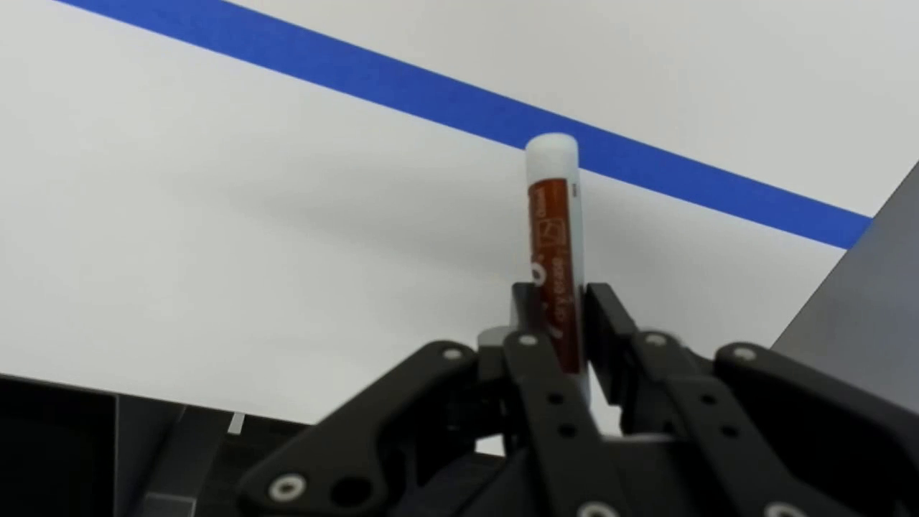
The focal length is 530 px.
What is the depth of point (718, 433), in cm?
8.8
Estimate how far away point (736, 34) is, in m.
0.271
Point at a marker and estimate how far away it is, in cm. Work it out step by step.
Position in the image: (553, 173)
Edge pixels: (532, 269), (583, 266)
Size in the image = √((583 - 532)² + (269 - 266)²) = 51 px
Real size ≈ 1.6 cm
Depth = focal length · real size / size in the image = 530 · 1.6 / 51 = 16.6 cm
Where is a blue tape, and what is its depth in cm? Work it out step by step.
Position in the image: (218, 26)
Edge pixels: (458, 128), (472, 85)
Size in the image = √((472 - 458)² + (128 - 85)²) = 45 px
Real size ≈ 2.3 cm
Depth = focal length · real size / size in the image = 530 · 2.3 / 45 = 27.1 cm
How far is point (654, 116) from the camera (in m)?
0.291
